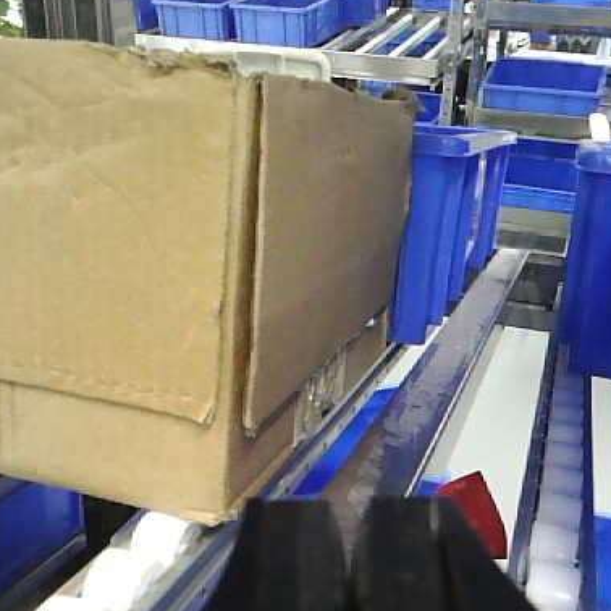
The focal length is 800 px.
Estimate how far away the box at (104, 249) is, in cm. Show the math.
Physical span: about 19.7 cm
Edges: (77, 489), (127, 48)
Apparent span = sqrt((127 - 77)^2 + (489 - 48)^2) = 444 px
Distance from the camera = focal length * physical span / apparent span = 800 * 19.7 / 444 = 35.5 cm
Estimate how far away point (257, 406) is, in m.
0.36
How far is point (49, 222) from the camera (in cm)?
32.9
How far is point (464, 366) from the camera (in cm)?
55.2
